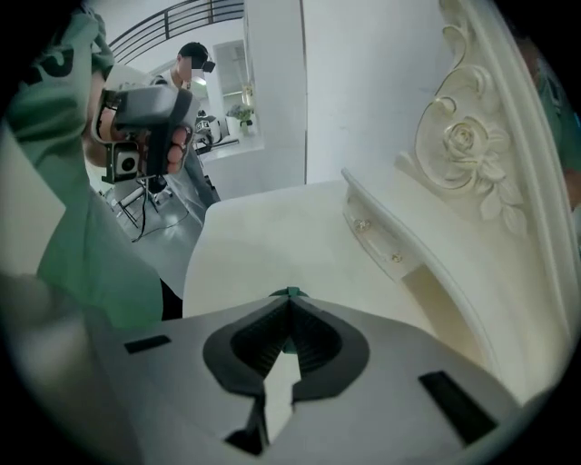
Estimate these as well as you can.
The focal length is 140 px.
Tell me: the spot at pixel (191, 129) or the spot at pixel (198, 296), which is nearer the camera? the spot at pixel (191, 129)
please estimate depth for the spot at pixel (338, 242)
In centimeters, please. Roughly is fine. 23 centimetres
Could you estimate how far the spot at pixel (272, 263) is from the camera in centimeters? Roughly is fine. 21 centimetres
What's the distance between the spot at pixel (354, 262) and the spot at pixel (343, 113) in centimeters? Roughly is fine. 45 centimetres
